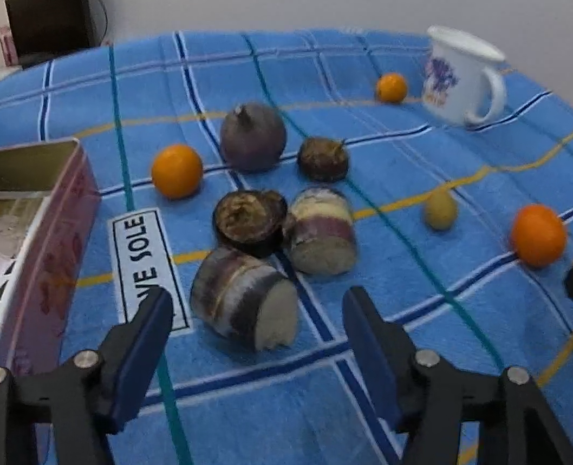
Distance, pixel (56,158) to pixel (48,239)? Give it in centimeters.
8.8
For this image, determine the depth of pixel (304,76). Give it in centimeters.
34.0
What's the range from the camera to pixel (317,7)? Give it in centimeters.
105.2
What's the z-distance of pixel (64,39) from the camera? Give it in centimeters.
122.4
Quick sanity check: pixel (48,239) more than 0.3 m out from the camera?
no
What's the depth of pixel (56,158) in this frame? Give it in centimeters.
18.6
